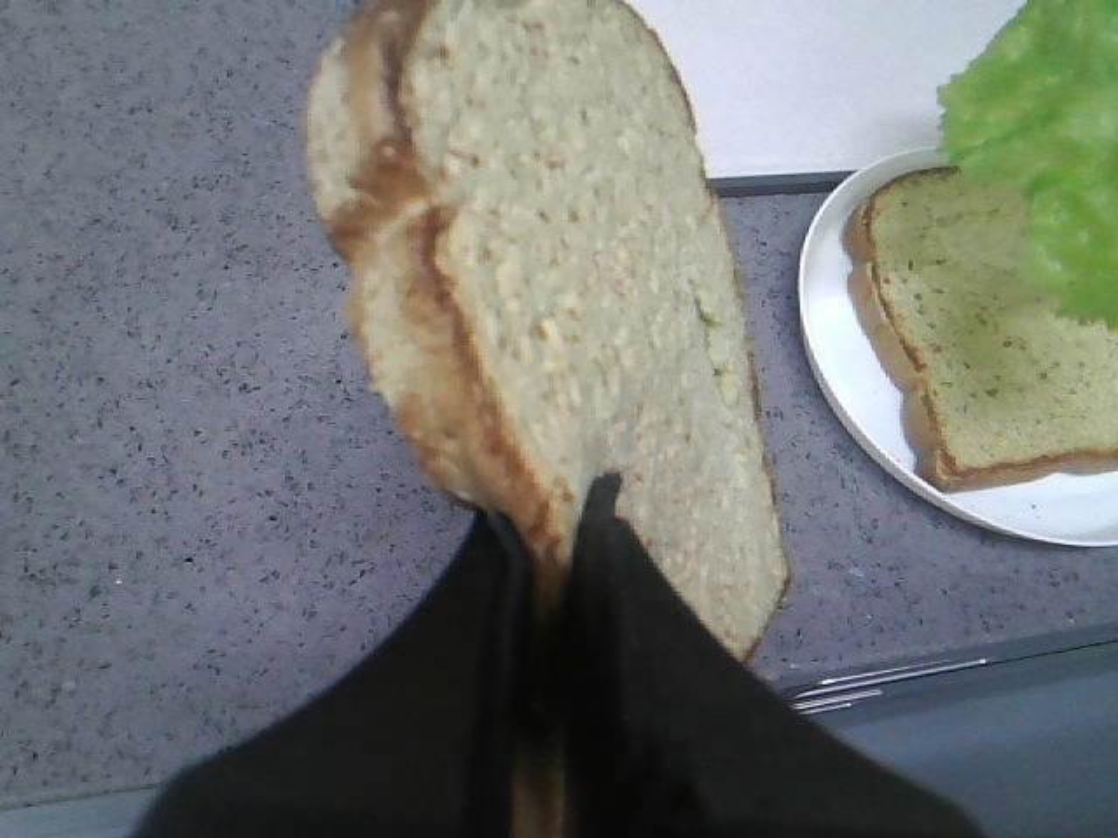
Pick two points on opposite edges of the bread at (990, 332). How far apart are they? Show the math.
Real size ≈ 13.6 cm
Opposite edges: (928, 170), (1044, 473)
Size in pixels = √((1044 − 928)² + (473 − 170)²) = 324 px
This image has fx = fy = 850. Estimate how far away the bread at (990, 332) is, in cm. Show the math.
Depth = focal length × real size / size in pixels = 850 × 13.6 / 324 = 35.7 cm
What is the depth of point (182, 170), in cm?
35.6
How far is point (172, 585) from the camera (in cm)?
27.9
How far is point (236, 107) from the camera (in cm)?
37.5
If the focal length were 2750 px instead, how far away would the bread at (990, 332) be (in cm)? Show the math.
Depth = focal length × real size / size in pixels = 2750 × 13.6 / 324 = 115.4 cm
